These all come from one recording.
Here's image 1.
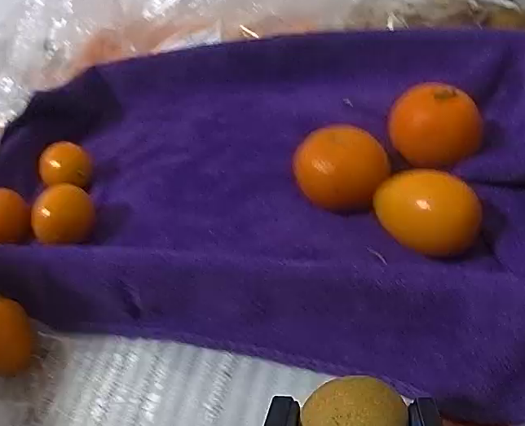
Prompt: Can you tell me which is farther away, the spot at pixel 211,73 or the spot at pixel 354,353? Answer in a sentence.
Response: Seen from the camera, of the spot at pixel 211,73 and the spot at pixel 354,353 the further one is the spot at pixel 211,73.

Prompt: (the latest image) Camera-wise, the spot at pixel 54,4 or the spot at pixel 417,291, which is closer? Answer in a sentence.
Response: Weighing the spot at pixel 54,4 against the spot at pixel 417,291 for camera distance, the nearer is the spot at pixel 417,291.

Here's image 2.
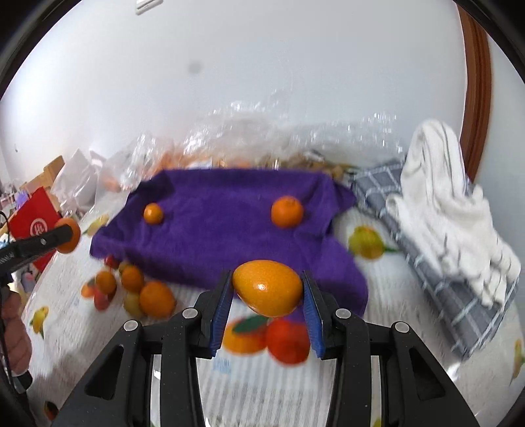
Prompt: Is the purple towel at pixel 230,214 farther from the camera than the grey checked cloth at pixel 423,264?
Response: Yep

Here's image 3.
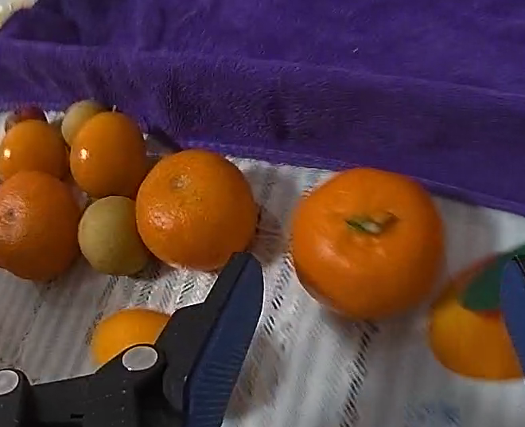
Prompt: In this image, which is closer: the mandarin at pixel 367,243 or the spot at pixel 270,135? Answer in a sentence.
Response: Between the mandarin at pixel 367,243 and the spot at pixel 270,135, the one more in the foreground is the mandarin at pixel 367,243.

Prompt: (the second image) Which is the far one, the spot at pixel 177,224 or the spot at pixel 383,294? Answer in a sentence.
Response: When the spot at pixel 177,224 and the spot at pixel 383,294 are compared by camera distance, the farther is the spot at pixel 177,224.

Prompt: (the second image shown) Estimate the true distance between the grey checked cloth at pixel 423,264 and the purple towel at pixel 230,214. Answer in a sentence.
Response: distance from the grey checked cloth at pixel 423,264 to the purple towel at pixel 230,214 is roughly 27.1 centimetres

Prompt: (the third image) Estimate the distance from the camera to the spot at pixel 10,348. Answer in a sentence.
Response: The camera sees the spot at pixel 10,348 at a depth of 17.3 centimetres.

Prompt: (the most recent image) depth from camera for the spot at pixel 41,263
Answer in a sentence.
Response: Along the camera's viewing axis, the spot at pixel 41,263 is 16.9 centimetres out.

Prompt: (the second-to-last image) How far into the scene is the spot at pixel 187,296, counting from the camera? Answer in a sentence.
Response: In camera coordinates, the spot at pixel 187,296 has a depth of 20.3 centimetres.

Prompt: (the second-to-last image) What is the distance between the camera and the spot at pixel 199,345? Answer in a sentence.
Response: The spot at pixel 199,345 lies at roughly 6.3 centimetres from the camera.

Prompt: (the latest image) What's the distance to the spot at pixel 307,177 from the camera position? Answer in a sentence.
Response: From the lens, the spot at pixel 307,177 is about 17.2 centimetres away.

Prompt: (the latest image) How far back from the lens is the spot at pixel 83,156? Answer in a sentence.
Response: The range from the camera to the spot at pixel 83,156 is 17.6 centimetres.

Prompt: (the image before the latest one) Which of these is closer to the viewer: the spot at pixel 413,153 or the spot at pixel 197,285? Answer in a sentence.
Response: Of the spot at pixel 413,153 and the spot at pixel 197,285, the one in front from the camera's view is the spot at pixel 197,285.

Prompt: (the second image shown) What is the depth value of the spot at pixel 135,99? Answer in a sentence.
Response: The spot at pixel 135,99 is at a depth of 38.6 centimetres.

